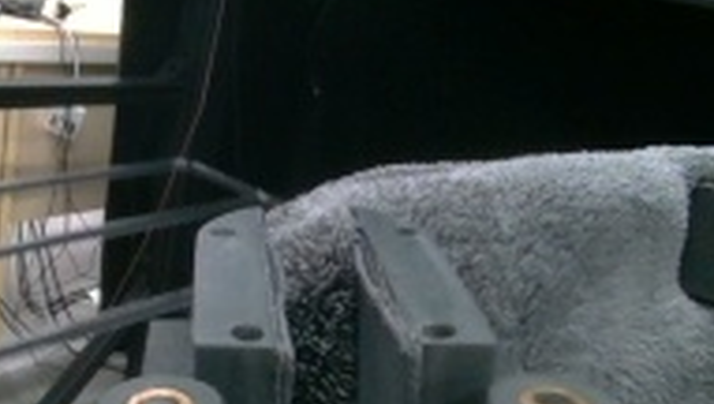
Operator: Distance, the spot at pixel (226,140) to the spot at pixel (566,241)? Measure in m. No need to be exact. Answer in JSON.
Robot: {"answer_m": 1.4}
Operator: Range to the spot at pixel (671,110)? Measure in m. No need to be exact. Answer in JSON.
Robot: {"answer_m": 1.2}
Operator: I need to know: is the spot at pixel (566,241) over 0.4 meters from the camera? Answer in JSON.
Robot: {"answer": false}
Operator: If I'm looking through this camera, how far away is the spot at pixel (226,162)? Measure in m. No need to be exact. Answer in JSON.
Robot: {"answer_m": 1.5}
